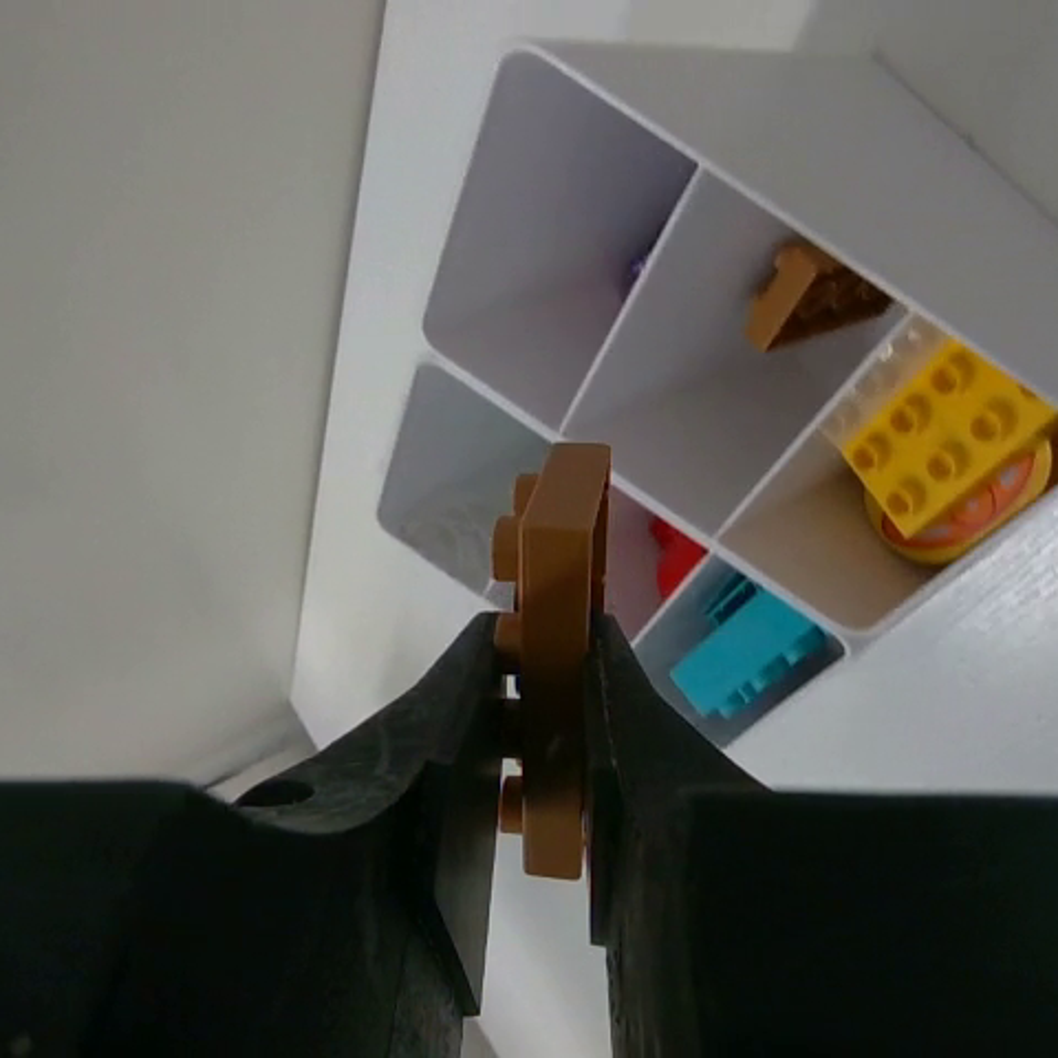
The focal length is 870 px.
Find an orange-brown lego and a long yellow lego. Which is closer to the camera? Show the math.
Orange-brown lego: pixel (552, 556), depth ≈ 11.7 cm
Long yellow lego: pixel (959, 417), depth ≈ 22.1 cm
Depths: 11.7 < 22.1
Closer: orange-brown lego
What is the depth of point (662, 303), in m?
0.223
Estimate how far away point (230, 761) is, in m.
1.067
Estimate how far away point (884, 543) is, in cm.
27.5
